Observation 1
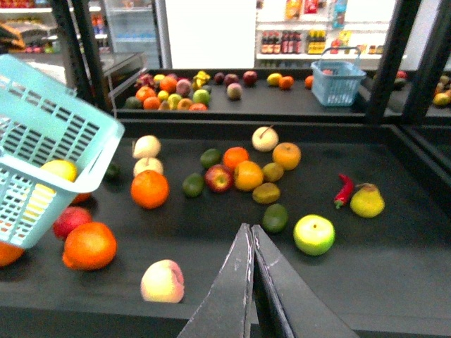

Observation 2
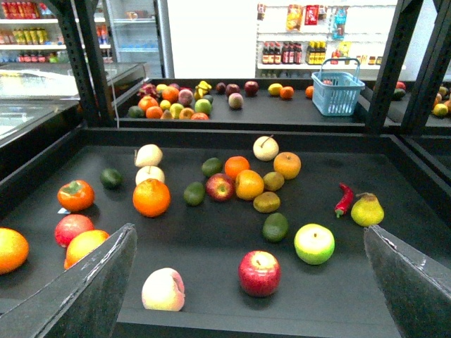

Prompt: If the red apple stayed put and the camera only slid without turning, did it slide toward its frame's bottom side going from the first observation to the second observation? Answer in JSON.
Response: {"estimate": "no"}

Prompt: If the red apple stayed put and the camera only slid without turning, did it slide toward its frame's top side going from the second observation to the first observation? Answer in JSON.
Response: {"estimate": "no"}

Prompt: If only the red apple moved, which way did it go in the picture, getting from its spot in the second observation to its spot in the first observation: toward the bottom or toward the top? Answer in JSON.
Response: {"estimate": "toward the top"}

